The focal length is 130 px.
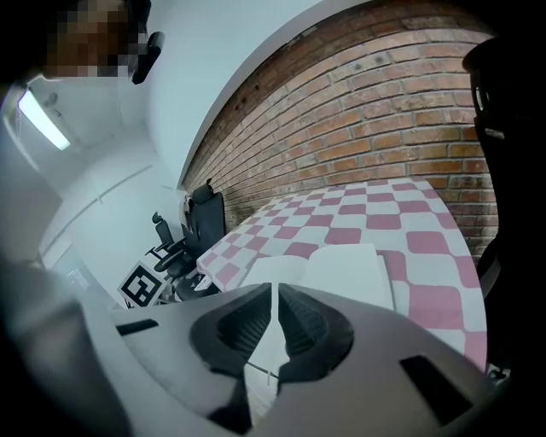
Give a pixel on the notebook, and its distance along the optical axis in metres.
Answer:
(341, 265), 0.204 metres

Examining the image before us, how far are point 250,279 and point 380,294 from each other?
0.840 ft

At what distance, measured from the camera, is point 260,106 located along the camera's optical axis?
547 mm

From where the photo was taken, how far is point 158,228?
1847mm

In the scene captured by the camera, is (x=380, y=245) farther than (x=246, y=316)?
Yes

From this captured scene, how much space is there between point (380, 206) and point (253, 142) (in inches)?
28.70

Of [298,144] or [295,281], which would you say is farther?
[298,144]

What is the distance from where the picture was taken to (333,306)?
0.065m

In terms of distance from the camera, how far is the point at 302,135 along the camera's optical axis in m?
0.528

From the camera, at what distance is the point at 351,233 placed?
0.281 m

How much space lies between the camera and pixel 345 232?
29.3cm

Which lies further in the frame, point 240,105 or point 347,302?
point 240,105

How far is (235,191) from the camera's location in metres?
1.141

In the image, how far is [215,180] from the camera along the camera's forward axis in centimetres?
126.3

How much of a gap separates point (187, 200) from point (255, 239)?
1466 mm

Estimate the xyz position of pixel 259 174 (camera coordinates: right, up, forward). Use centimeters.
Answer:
(-9.9, 29.7, 83.8)

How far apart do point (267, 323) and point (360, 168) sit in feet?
1.957

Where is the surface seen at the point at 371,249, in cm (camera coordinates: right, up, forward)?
(17.3, -5.5, 19.6)
